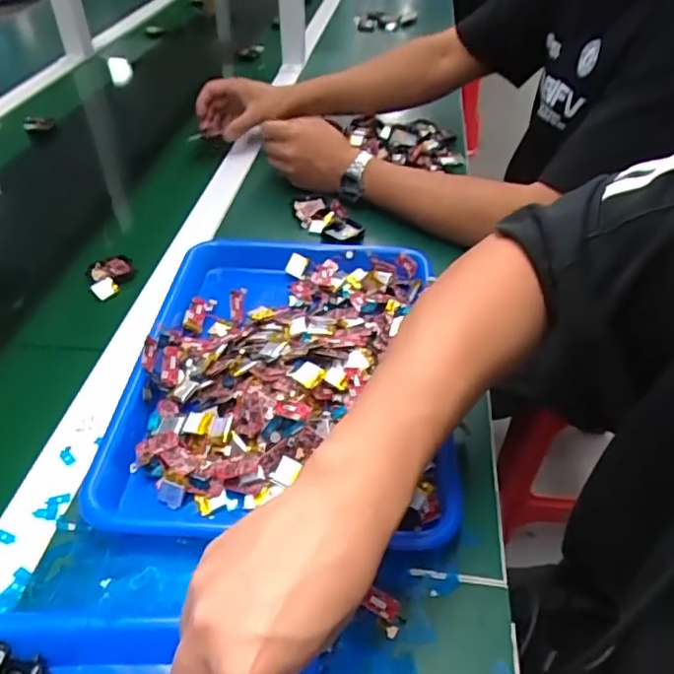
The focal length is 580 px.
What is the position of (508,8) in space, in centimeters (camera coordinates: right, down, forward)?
(22.8, -43.5, 76.4)

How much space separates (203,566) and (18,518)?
0.636ft

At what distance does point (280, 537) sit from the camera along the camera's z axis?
0.884ft

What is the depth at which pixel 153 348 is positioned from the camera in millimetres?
470

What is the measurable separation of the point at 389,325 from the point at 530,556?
0.874 m

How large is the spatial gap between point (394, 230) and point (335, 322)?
0.645 ft

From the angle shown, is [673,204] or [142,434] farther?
[142,434]

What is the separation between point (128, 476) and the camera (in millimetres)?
401

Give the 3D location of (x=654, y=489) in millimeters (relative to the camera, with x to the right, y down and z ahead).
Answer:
(192, 92, 348)

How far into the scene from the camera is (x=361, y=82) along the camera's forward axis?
31.70 inches

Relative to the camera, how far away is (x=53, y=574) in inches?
14.37

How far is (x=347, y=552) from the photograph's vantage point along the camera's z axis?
26.8 cm

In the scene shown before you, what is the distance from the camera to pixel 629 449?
0.370 m

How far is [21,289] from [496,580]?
3.662 ft

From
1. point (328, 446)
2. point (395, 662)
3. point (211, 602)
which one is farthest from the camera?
point (395, 662)

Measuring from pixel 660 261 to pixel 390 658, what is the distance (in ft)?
0.867

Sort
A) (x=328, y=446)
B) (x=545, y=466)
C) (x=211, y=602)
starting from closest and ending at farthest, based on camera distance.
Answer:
(x=211, y=602)
(x=328, y=446)
(x=545, y=466)

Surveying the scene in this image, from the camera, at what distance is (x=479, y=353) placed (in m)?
0.331

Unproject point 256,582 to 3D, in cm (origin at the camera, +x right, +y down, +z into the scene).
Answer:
(-3.6, 10.9, 25.6)

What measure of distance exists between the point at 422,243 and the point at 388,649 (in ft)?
1.408

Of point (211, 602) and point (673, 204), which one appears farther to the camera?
point (673, 204)

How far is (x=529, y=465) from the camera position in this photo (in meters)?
1.067

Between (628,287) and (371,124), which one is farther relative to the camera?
(371,124)
